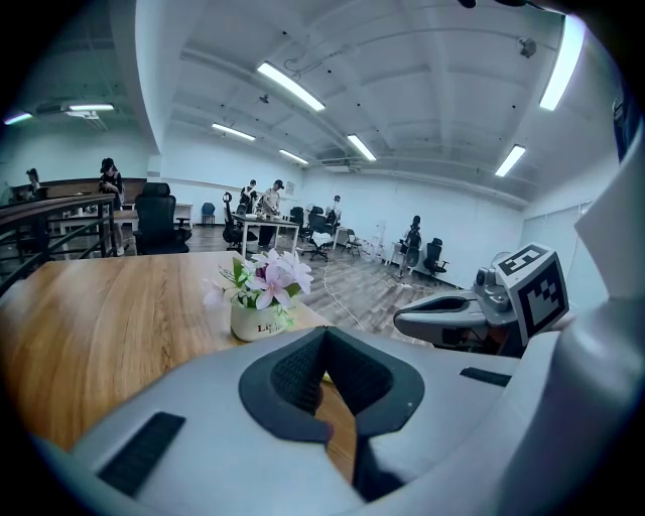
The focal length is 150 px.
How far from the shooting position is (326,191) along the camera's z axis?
6007 mm

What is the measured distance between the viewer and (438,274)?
3824mm

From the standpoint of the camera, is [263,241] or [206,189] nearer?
[263,241]

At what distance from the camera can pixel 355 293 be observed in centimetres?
230.0

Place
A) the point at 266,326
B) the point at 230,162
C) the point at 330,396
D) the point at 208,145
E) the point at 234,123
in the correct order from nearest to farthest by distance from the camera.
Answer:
the point at 330,396
the point at 266,326
the point at 234,123
the point at 208,145
the point at 230,162

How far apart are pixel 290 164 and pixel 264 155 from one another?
1.265 m

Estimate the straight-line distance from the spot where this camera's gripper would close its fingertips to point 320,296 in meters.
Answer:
1.960

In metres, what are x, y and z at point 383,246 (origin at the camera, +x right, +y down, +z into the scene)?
(1.975, -0.275, 4.749)

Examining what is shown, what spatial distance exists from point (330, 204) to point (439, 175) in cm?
392.8

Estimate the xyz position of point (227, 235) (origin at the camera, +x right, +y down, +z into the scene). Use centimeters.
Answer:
(-165.3, -33.9, 238.0)

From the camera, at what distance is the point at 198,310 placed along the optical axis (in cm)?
30.2

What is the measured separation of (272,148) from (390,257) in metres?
5.806

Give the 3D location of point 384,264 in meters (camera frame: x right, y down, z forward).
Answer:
(1.914, 0.302, 4.518)

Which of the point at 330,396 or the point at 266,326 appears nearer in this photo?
the point at 330,396

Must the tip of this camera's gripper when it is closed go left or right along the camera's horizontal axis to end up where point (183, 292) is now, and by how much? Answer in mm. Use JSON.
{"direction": "left", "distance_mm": 408}

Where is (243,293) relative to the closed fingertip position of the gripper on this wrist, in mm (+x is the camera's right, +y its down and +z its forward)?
(-134, 9, 113)

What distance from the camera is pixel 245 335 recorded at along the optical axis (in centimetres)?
26.1

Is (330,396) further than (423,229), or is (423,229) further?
(423,229)

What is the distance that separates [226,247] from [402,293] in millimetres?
3890

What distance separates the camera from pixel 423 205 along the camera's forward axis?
400.9cm

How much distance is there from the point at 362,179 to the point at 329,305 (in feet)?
16.040

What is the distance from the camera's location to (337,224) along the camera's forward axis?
4527 mm

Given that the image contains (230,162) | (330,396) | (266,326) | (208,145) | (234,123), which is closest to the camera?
(330,396)

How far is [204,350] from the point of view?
213mm

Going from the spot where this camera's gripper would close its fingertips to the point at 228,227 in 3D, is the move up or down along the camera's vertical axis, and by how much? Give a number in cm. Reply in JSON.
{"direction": "up", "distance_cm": 53.7}

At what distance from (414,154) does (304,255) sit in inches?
176.16

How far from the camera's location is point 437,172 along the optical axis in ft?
11.533
